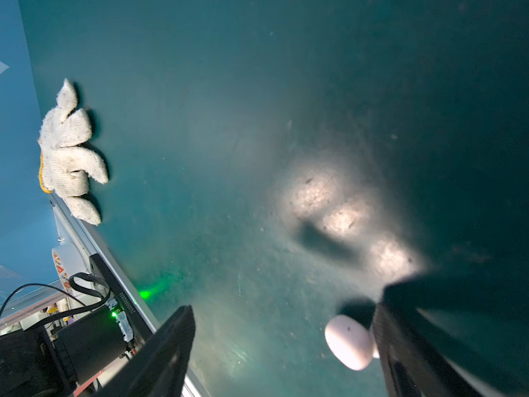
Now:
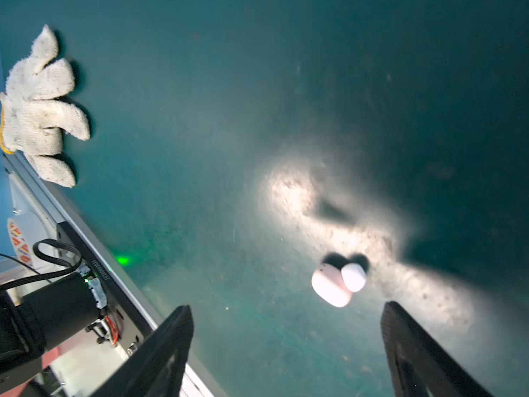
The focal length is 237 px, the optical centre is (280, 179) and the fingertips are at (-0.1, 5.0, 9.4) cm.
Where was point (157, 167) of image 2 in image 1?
[165, 213]
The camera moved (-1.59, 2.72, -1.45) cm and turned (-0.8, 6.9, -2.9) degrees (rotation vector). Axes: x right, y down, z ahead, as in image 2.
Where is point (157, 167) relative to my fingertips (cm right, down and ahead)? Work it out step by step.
Match in image 1: (165, 213)
Lens distortion: small, but non-square pixels can throw off triangulation
Depth by eye ≈ 19.3 cm
Right of the camera = (x − centre x) × depth ÷ focal length = (157 − 280) × 19.3 ÷ 237 = -10.0 cm
Down from the camera = (y − centre y) × depth ÷ focal length = (167 − 179) × 19.3 ÷ 237 = -1.0 cm
From the fingertips = (right, down, depth) − fingertips = (-10.0, -1.0, 19.3) − (-0.1, 5.0, 9.4) = (-9.9, -6.0, 9.9) cm
If I closed now, would that point be between the fingertips? no
